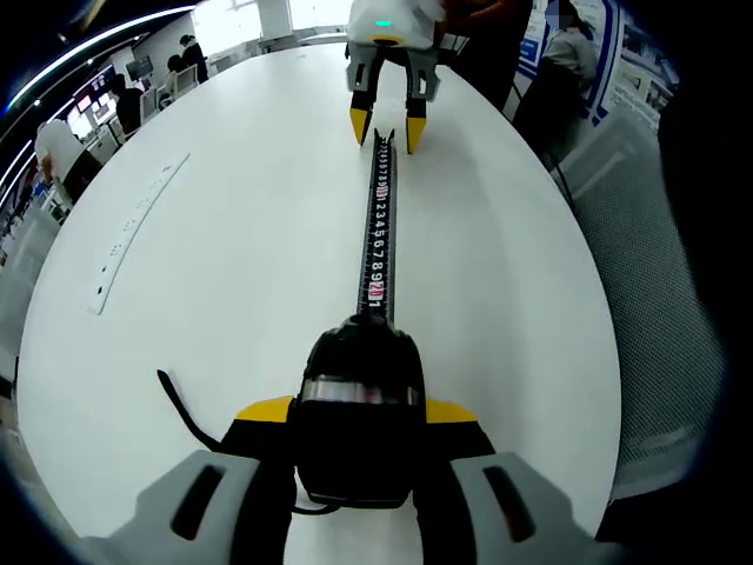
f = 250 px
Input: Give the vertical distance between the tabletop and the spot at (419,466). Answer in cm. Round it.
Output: Roughly 8 centimetres.
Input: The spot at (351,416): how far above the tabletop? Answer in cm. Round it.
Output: Roughly 8 centimetres.
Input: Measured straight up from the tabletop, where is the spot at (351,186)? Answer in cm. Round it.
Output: Roughly 0 centimetres.
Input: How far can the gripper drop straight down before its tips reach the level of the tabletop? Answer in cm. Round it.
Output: Roughly 3 centimetres.
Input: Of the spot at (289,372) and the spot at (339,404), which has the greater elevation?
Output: The spot at (339,404).
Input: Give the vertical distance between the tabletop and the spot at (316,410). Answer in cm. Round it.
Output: Roughly 8 centimetres.
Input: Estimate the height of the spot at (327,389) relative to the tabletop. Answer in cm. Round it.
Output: Roughly 8 centimetres.
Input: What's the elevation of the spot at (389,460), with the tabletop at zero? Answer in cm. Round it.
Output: Roughly 8 centimetres.
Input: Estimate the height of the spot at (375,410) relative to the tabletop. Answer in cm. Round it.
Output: Roughly 8 centimetres.
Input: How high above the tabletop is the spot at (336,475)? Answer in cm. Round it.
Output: Roughly 8 centimetres.
